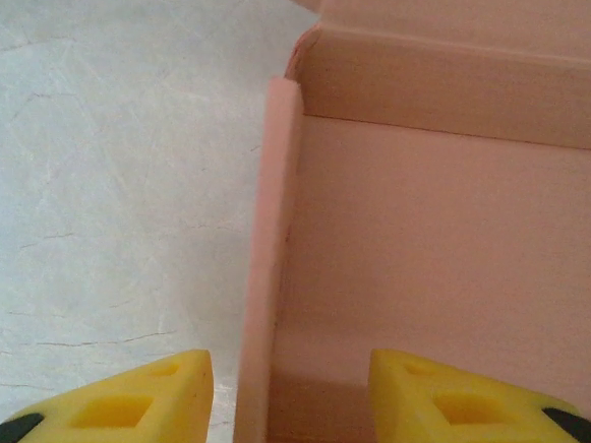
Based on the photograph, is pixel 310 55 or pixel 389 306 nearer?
pixel 310 55

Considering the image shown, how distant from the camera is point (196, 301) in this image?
0.400 feet

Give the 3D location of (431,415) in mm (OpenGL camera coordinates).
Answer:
(21, -30, -62)

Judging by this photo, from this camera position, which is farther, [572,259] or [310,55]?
[572,259]

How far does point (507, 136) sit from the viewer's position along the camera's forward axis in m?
0.12

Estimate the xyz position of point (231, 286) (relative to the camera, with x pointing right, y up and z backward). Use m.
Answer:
(-0.019, -0.020, -0.121)

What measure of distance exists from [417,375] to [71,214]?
105 millimetres

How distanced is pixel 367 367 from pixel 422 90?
3.25 inches

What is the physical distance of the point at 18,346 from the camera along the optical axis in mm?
123

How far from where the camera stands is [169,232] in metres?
0.12

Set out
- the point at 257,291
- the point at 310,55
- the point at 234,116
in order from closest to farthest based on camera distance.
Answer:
the point at 257,291, the point at 310,55, the point at 234,116

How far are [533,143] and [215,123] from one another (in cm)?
9.3

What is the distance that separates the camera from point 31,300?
0.12 metres

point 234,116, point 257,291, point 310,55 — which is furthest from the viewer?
point 234,116

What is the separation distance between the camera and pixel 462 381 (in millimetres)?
73

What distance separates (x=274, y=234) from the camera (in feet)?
0.24

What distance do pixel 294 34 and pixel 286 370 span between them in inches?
3.94

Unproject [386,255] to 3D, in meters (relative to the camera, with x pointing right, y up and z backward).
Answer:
(0.027, -0.010, -0.120)

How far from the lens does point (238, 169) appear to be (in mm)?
117

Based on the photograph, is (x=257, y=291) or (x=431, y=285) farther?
(x=431, y=285)

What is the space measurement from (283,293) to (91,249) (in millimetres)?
60

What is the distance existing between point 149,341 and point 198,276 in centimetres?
2.7

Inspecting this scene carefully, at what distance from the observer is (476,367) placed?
0.12 m
